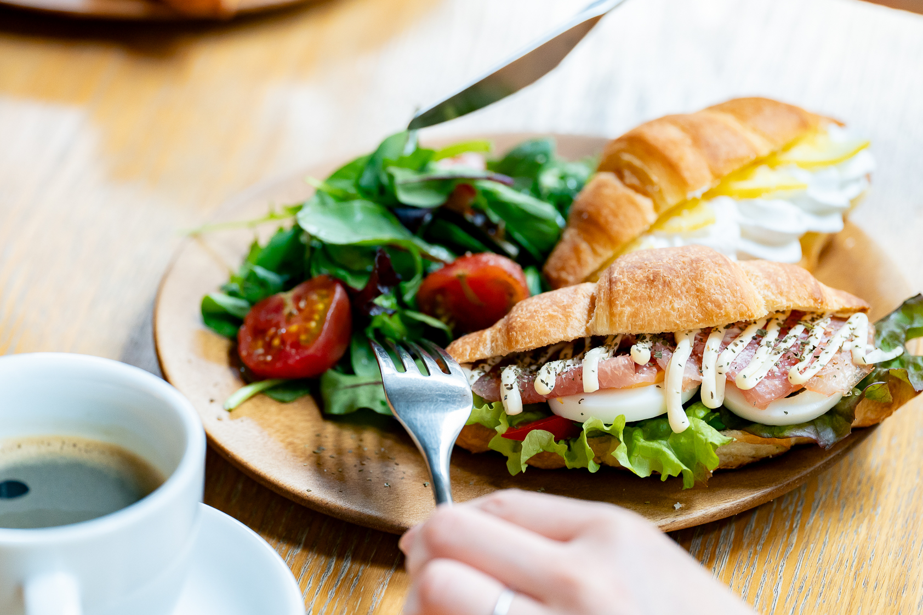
The maximum extent of the slice of ham seen at (694,364) is roughly 0.123 meters.
Between the mixed salad greens and the white coffee cup, the one lying at greater depth is the mixed salad greens.
Straight-line distance, the mixed salad greens seen at (392,263) to the flaky croissant crust seen at (657,300): 0.110 meters.
End to end, the round wooden plate seen at (381,445) spans about 0.221 meters.
